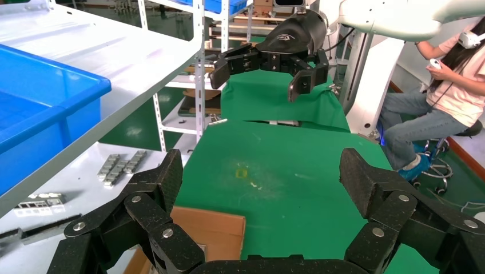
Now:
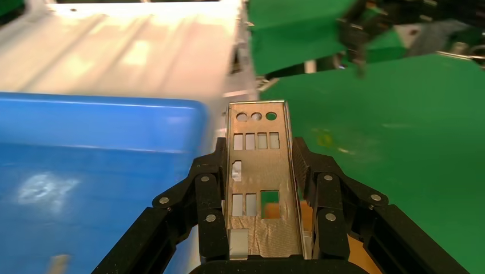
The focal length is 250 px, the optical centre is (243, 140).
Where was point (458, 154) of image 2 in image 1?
[340, 208]
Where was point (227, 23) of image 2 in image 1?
[183, 56]
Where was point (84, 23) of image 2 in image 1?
[73, 24]
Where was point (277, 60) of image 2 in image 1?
[244, 112]
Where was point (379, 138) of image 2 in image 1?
[286, 182]
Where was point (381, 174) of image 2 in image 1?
[275, 209]
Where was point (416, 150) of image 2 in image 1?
[310, 198]
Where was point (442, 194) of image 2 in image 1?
[315, 234]
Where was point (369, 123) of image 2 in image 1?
[283, 170]
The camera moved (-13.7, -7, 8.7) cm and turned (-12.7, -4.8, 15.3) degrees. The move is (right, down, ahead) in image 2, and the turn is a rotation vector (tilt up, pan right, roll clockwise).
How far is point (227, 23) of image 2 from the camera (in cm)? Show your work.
Match in image 1: (183, 56)
Lens distortion: small
Corrected for the turn = (183, 56) rotated by (12.7, 4.8, -15.3) degrees = (171, 10)
Disparity in x = 171 - 227 = -56 px
Pixels from centre = 171 - 243 = -72 px
Depth = (focal length * move right - pixels from centre * move ahead) / disparity = (250 * (-13.7) - (-72) * 8.7) / (-56) = (-3425 - (-626.4)) / (-56) = -2798.6 / (-56) = 50.0 cm
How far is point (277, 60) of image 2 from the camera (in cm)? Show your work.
Match in image 1: (244, 112)
Lens distortion: small
Corrected for the turn = (244, 112) rotated by (12.7, 4.8, -15.3) degrees = (250, 52)
Disparity in x = 250 - 277 = -27 px
Pixels from centre = 250 - 243 = 7 px
Depth = (focal length * move right - pixels from centre * move ahead) / disparity = (250 * (-13.7) - 7 * 8.7) / (-27) = (-3425 - 60.9) / (-27) = -3485.9 / (-27) = 129.1 cm
